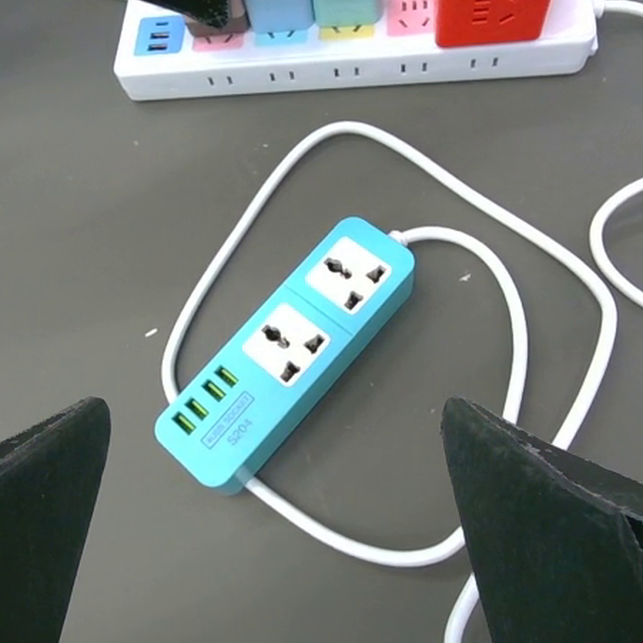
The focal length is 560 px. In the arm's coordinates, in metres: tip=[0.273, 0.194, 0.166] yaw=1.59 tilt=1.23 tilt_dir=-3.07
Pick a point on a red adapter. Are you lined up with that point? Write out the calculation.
Red adapter: at (474, 19)
Where the gripper would land if lowered straight down: (320, 478)
Error right in the picture: about 0.095 m
Error up in the picture: about 0.243 m
Picture right, in the arm's axes = (cos(yaw), sin(yaw)) = (cos(1.59), sin(1.59)) = (-0.019, 1.000)
Picture up, in the arm's axes = (-sin(yaw), cos(yaw)) = (-1.000, -0.019)
Move = error right * picture right + error up * picture up = 0.095 * (-0.019, 1.000) + 0.243 * (-1.000, -0.019) = (-0.245, 0.090) m
Goal = tip + move = (0.273, 0.194) + (-0.245, 0.090) = (0.028, 0.284) m
Length of the move = sqrt((-0.245)^2 + 0.090^2) = 0.261 m
Lined up (within 0.02 m)? 0.261 >= 0.02, so no
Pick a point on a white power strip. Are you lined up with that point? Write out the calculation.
White power strip: at (381, 54)
Where the gripper would land if lowered straight down: (320, 478)
Error right in the picture: about 0.044 m
Error up in the picture: about 0.249 m
Picture right, in the arm's axes = (cos(yaw), sin(yaw)) = (cos(1.59), sin(1.59)) = (-0.019, 1.000)
Picture up, in the arm's axes = (-sin(yaw), cos(yaw)) = (-1.000, -0.019)
Move = error right * picture right + error up * picture up = 0.044 * (-0.019, 1.000) + 0.249 * (-1.000, -0.019) = (-0.250, 0.039) m
Goal = tip + move = (0.273, 0.194) + (-0.250, 0.039) = (0.023, 0.233) m
Length of the move = sqrt((-0.250)^2 + 0.039^2) = 0.253 m
Lined up (within 0.02 m)? 0.253 >= 0.02, so no
